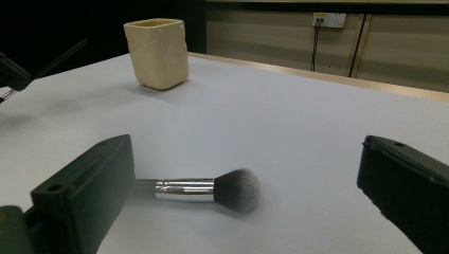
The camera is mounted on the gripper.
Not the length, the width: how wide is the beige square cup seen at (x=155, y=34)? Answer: 9.6 cm.
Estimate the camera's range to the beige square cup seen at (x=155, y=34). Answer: 35.8 cm.
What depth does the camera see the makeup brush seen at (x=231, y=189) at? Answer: 18.4 cm.
